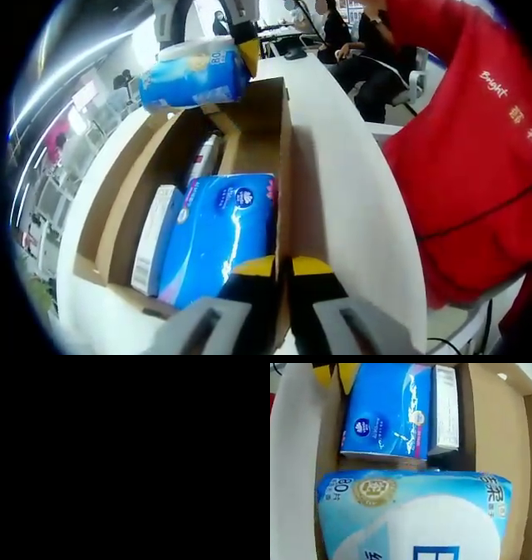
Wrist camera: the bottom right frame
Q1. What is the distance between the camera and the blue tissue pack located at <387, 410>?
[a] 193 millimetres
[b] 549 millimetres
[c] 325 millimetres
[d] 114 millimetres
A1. [a] 193 millimetres

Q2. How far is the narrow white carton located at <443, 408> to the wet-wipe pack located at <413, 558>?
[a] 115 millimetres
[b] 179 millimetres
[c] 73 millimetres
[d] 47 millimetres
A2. [b] 179 millimetres

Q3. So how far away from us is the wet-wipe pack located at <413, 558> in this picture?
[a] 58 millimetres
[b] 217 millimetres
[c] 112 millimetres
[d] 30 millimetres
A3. [a] 58 millimetres

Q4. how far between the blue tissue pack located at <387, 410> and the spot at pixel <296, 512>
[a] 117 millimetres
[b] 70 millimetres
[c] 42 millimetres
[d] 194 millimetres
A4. [d] 194 millimetres

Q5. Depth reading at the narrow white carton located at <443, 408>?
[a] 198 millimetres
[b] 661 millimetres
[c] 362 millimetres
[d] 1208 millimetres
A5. [a] 198 millimetres

